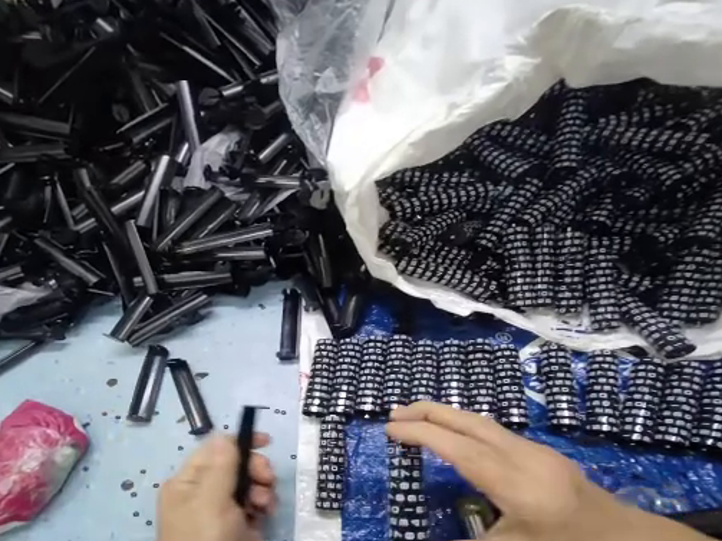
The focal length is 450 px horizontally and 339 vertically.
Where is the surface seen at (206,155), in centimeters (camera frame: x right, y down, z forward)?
(-16.6, -15.5, 51.1)

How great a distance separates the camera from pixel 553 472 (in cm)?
21.4

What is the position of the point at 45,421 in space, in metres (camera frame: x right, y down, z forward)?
(-0.267, 0.163, 0.314)

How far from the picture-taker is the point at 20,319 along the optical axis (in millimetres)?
448

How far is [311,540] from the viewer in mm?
274

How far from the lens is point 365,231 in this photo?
377 mm

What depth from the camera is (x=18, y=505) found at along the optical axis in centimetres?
26.1

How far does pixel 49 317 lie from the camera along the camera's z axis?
0.429 meters

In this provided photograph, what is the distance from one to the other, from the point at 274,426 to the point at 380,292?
197 millimetres

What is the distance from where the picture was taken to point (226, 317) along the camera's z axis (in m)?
0.460

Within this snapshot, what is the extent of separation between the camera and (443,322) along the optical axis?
0.444 meters

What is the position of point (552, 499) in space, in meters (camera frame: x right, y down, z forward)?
(0.093, 0.144, 0.202)

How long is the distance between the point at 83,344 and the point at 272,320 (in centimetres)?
20.6

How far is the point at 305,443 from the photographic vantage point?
338 mm
